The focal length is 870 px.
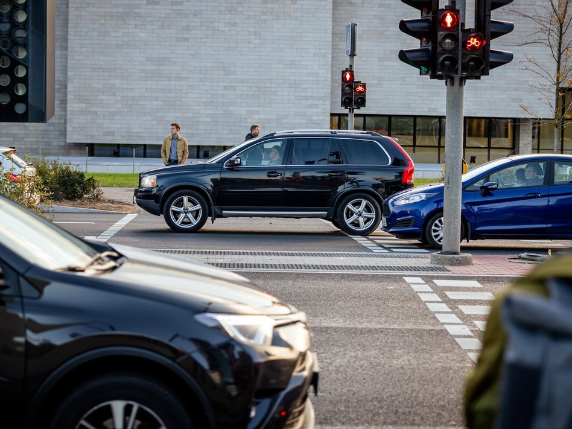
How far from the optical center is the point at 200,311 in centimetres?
362

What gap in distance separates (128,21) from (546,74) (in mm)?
22613

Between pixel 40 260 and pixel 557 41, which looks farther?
pixel 557 41

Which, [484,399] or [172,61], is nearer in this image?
[484,399]

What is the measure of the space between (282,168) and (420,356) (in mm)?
9338

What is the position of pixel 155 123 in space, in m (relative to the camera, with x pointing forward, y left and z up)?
(44.76, 6.74, 4.72)

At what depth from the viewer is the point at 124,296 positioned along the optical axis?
357 centimetres

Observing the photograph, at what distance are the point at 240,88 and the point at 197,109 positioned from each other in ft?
8.07

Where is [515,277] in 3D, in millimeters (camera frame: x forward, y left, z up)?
(10541, -2767, -757)

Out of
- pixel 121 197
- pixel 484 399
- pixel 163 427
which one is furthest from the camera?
pixel 121 197

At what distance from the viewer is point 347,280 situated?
33.3ft

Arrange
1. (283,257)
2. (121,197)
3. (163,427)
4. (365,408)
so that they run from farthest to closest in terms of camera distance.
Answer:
(121,197) > (283,257) > (365,408) > (163,427)

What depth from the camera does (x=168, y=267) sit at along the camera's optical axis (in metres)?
4.40

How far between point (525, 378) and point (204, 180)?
13.9m

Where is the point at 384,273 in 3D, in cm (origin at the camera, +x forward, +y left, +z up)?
(1083, -123, -74)

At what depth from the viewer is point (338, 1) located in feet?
153

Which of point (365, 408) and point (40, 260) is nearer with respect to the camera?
point (40, 260)

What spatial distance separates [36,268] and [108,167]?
3831 centimetres

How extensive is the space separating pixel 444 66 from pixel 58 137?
37.3m

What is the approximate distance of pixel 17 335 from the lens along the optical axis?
11.2ft

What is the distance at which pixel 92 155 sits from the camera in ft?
150

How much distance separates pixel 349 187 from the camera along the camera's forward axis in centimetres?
1568

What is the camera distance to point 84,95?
44.4 meters
